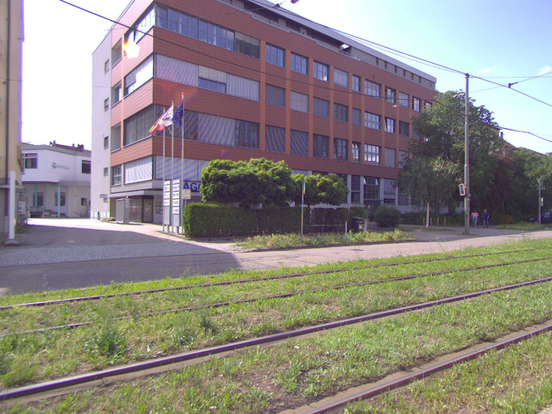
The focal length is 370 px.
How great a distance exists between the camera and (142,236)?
58.3ft

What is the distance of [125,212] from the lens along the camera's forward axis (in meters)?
29.3

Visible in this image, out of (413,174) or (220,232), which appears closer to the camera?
(220,232)

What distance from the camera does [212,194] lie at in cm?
1973

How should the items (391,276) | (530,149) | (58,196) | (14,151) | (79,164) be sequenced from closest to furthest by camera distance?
(391,276), (14,151), (530,149), (58,196), (79,164)

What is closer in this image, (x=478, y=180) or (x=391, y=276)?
(x=391, y=276)

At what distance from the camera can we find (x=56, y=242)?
14765 millimetres

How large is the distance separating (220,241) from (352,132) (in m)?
36.0

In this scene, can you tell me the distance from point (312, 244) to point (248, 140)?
22932 mm

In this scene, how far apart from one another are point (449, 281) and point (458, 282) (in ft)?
1.34

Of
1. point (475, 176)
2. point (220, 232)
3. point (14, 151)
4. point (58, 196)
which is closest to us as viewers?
point (220, 232)

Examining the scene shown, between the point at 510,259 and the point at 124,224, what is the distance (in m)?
23.2

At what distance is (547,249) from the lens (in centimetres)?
1314

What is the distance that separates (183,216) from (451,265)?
12.3 metres

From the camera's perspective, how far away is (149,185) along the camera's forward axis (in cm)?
3141

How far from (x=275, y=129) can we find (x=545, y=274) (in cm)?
3360

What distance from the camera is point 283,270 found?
8.61 metres

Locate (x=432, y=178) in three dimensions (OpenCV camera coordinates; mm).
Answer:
(11788, -2103, 28083)

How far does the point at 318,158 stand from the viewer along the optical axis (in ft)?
145

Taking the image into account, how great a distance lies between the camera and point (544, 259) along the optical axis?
10.6 meters

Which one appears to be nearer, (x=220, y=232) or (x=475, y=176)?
(x=220, y=232)

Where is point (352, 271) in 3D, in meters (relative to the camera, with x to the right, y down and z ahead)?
(1.70, 1.39, 8.27)

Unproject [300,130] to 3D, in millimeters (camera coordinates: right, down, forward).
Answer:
(2841, -8510, 42602)
